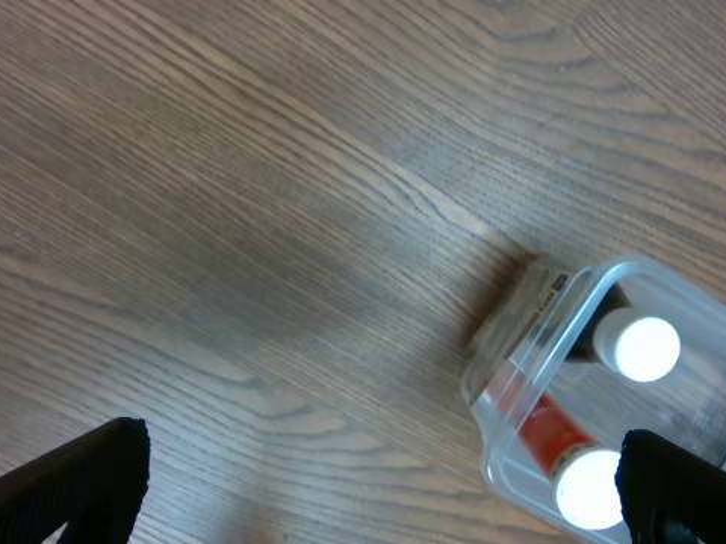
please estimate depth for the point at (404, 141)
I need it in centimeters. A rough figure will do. Depth: 30 cm.
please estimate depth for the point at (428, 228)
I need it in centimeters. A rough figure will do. Depth: 31 cm.
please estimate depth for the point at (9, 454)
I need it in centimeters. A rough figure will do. Depth: 31 cm.
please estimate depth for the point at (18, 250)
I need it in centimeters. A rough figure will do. Depth: 29 cm.
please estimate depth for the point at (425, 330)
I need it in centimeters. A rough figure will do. Depth: 32 cm.
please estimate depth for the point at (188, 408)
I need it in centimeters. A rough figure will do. Depth: 32 cm.
